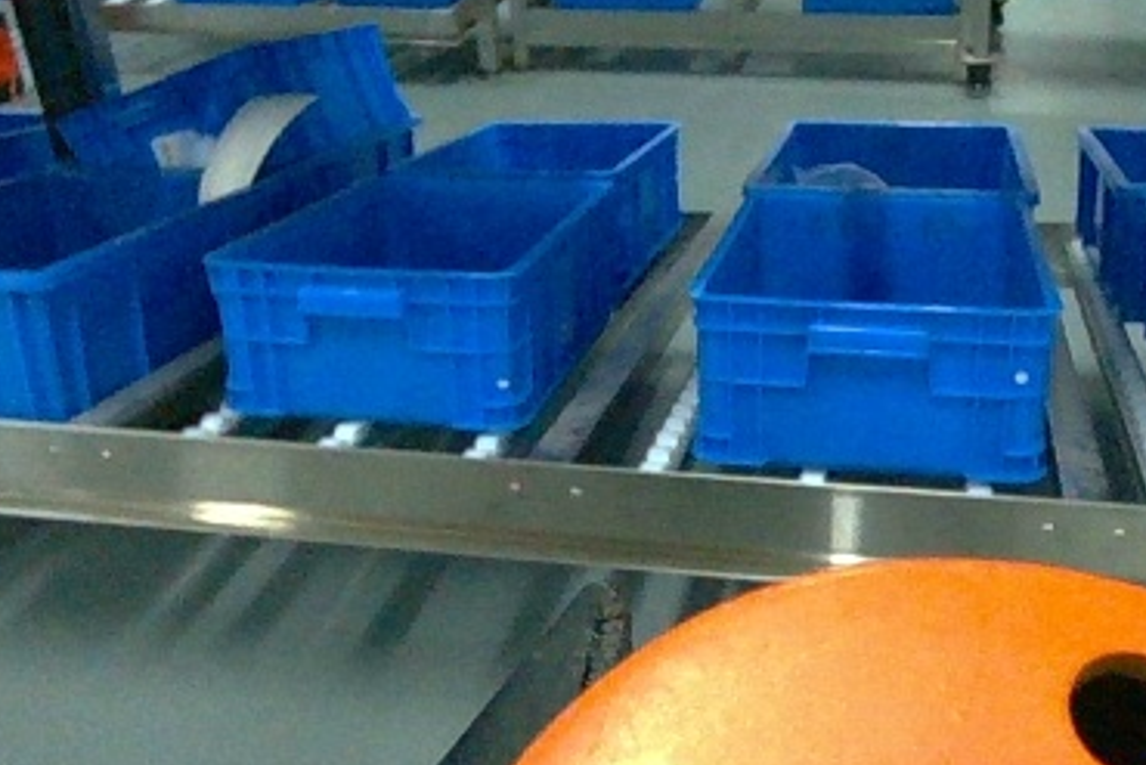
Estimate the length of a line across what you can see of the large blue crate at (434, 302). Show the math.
True size ≈ 45.2 cm
Opposite edges: (217, 295), (607, 308)
Apparent size = √((607 − 217)² + (308 − 295)²) = 390 px
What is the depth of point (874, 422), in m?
1.128
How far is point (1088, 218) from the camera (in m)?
1.866
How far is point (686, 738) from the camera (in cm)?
7.9
